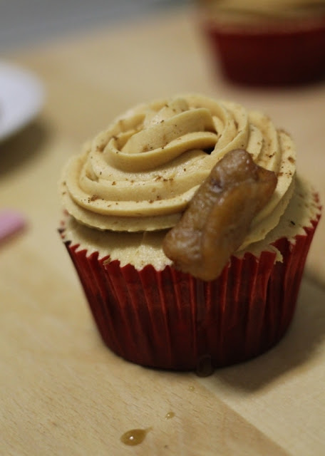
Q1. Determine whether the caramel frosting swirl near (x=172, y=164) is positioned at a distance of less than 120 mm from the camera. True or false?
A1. false

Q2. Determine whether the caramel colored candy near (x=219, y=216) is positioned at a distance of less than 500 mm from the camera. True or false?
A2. true

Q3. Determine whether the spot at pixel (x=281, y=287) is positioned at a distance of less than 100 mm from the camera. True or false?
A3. false

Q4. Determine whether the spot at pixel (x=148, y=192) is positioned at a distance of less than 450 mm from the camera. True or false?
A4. true

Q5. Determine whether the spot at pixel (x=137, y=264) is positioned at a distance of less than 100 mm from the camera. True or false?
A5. false

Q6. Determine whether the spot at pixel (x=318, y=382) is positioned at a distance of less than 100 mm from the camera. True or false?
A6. false

